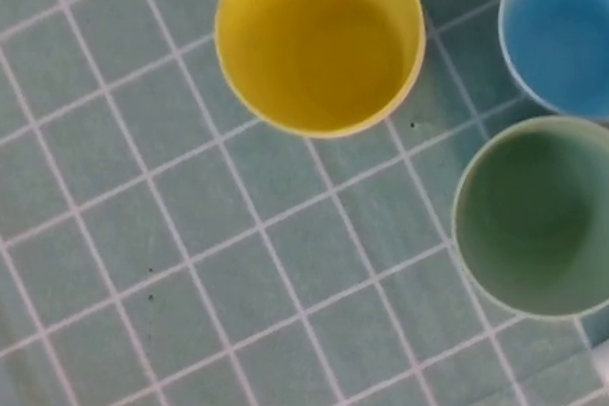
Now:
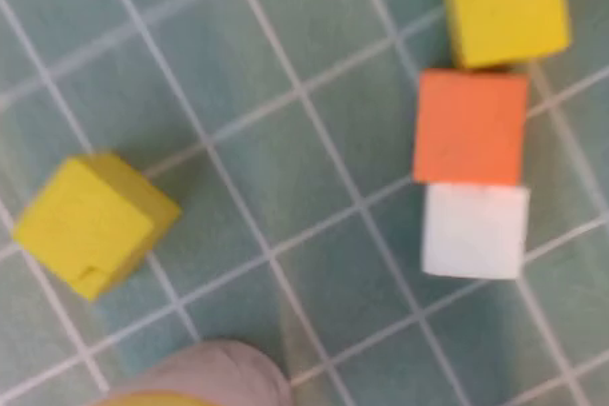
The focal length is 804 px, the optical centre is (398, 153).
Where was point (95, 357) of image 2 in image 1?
hidden
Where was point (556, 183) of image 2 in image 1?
out of view
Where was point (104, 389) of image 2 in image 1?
hidden
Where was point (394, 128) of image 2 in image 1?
out of view
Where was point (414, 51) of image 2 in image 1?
out of view
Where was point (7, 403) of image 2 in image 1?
[189, 58]
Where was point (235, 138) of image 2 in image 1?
out of view
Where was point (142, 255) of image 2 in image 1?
out of view
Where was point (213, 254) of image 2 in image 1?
out of view
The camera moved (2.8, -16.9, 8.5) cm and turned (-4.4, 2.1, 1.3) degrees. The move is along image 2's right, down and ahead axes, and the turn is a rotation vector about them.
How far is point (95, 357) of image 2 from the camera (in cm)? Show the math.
Match in image 1: hidden, so can't triangulate
Depth ≈ 30.4 cm
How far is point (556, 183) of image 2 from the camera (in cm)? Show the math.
Match in image 1: out of view, so can't triangulate
Depth ≈ 30.0 cm
